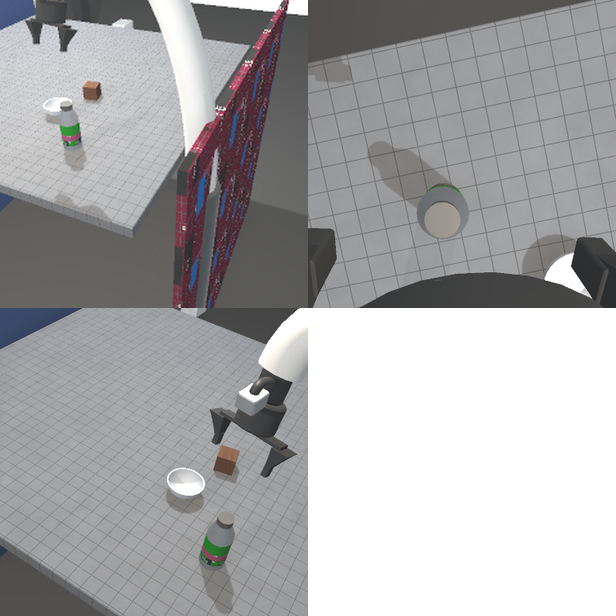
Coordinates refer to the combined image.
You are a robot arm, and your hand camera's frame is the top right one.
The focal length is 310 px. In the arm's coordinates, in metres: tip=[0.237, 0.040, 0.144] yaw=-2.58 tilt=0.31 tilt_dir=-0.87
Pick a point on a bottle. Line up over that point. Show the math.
Bottle: at (442, 212)
Spot straight below the gripper: (450, 200)
Error right in the picture ~ -0.006 m
Error up in the picture ~ -0.008 m
Picture right, in the arm's axes = (cos(yaw), sin(yaw)) = (cos(-2.58), sin(-2.58)) = (-0.846, -0.533)
Picture up, in the arm's axes = (-sin(yaw), cos(yaw)) = (0.533, -0.846)
Move = error right * picture right + error up * picture up = -0.006 * (-0.846, -0.533) + (-0.008) * (0.533, -0.846) = (0.001, 0.010) m
Target = tip + move = (0.237, 0.040) + (0.001, 0.010) = (0.238, 0.050) m
Length of the move = sqrt(0.001**2 + 0.010**2) = 0.010 m
Lined up already (within 0.02 m)? 0.010 < 0.02, so yes
